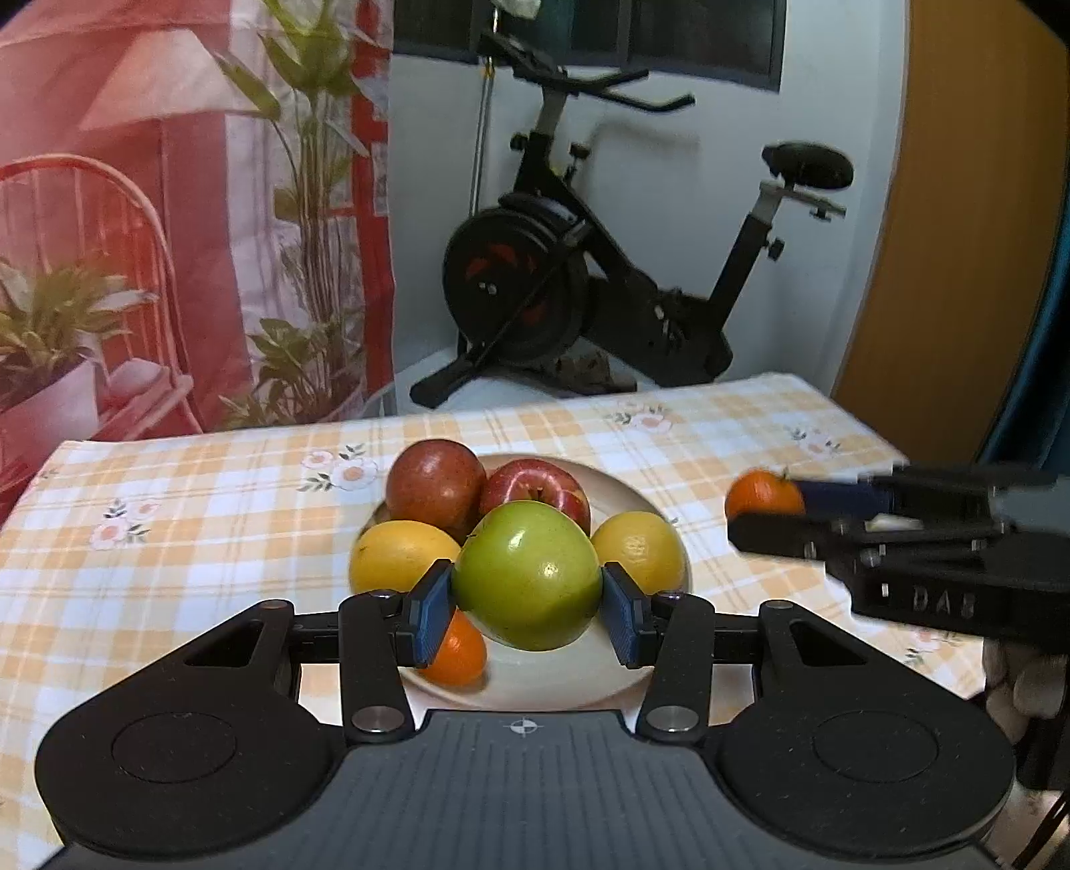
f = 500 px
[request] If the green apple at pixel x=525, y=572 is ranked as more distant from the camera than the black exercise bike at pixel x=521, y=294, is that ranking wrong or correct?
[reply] wrong
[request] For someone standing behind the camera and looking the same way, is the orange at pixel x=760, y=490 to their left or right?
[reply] right
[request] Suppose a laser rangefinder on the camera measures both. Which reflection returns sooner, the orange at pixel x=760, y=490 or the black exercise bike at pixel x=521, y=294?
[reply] the orange
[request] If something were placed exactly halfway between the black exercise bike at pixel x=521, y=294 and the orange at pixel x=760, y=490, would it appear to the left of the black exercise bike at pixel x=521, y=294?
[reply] no
